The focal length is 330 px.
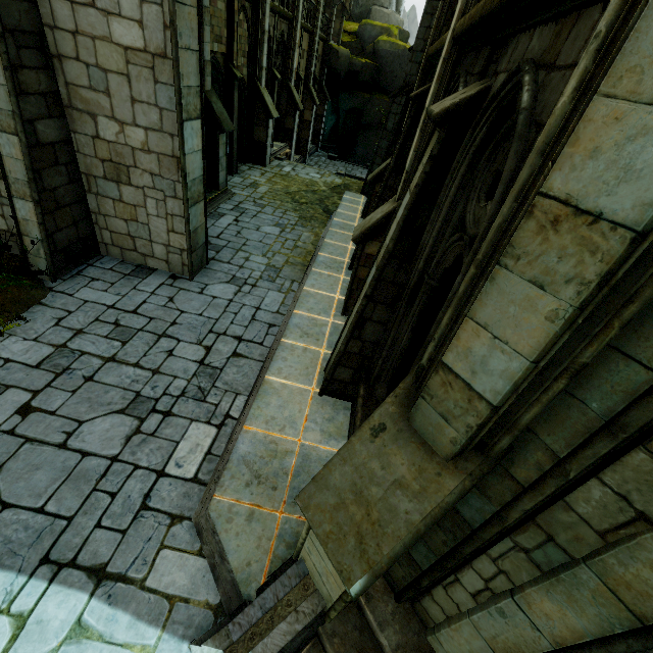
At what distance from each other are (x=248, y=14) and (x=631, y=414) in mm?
19219

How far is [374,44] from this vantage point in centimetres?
3275

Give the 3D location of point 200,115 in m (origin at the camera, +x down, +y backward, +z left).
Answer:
(-4.51, -6.98, 2.70)

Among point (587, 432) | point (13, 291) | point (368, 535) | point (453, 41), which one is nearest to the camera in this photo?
point (587, 432)

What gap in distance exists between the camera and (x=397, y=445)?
2.31 meters

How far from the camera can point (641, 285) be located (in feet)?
4.21

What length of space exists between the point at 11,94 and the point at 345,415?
26.4 ft

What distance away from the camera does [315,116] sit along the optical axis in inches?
1248

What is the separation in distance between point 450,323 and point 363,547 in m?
1.63

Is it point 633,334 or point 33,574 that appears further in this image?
point 33,574

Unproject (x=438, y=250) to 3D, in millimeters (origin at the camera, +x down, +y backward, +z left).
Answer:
(-891, -3828, -1310)

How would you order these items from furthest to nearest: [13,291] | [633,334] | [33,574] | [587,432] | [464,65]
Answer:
[13,291]
[464,65]
[33,574]
[587,432]
[633,334]

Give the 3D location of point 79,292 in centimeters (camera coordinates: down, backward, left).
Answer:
(-77, -736, 558)

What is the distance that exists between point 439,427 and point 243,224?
442 inches

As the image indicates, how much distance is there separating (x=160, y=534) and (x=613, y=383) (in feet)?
16.3

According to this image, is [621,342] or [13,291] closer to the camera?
[621,342]

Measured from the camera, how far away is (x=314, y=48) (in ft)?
79.2

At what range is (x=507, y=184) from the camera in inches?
80.4

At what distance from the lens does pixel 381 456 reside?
7.72ft

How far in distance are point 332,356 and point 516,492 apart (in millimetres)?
4329

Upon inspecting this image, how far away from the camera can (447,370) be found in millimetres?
1941

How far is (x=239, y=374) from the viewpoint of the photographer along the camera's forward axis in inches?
253

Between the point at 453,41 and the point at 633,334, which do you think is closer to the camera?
the point at 633,334
